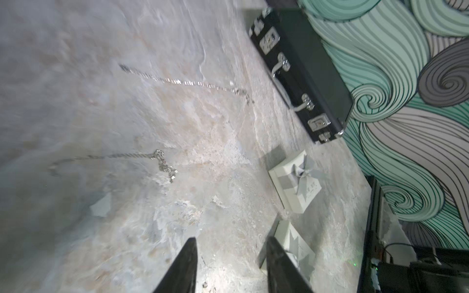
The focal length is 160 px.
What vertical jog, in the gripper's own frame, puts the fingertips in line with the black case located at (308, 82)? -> Move 5.0 centimetres up.
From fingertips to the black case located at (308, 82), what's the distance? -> It's 33.9 centimetres.
